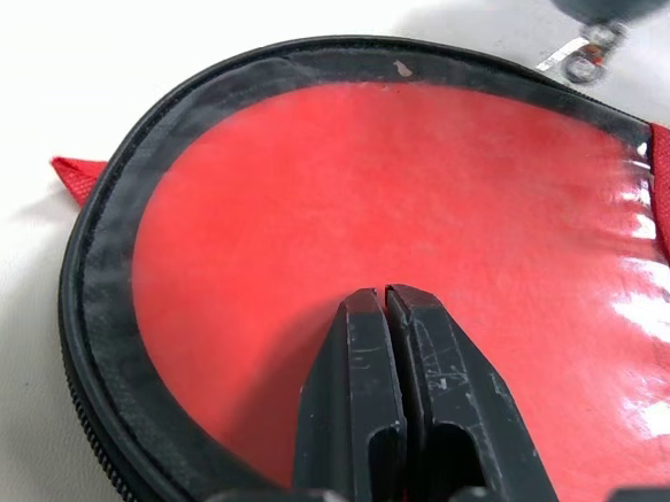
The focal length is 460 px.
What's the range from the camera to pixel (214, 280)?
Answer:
The camera sees pixel (214, 280) at a depth of 10.3 cm.
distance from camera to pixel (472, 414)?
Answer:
The depth of pixel (472, 414) is 6.0 cm.
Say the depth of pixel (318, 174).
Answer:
Along the camera's viewing axis, pixel (318, 174) is 12.6 cm out.
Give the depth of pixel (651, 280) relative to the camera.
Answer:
The photo places pixel (651, 280) at a depth of 11.9 cm.
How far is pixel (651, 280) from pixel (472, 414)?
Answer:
In the real scene, pixel (651, 280) and pixel (472, 414) are separated by 8.9 cm, point to point.
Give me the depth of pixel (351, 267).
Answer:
As far as I can tell, pixel (351, 267) is 11.1 cm from the camera.
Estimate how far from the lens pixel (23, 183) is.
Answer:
In this image, the depth of pixel (23, 183) is roughly 13.2 cm.
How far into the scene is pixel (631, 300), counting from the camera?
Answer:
In camera coordinates, pixel (631, 300) has a depth of 11.5 cm.
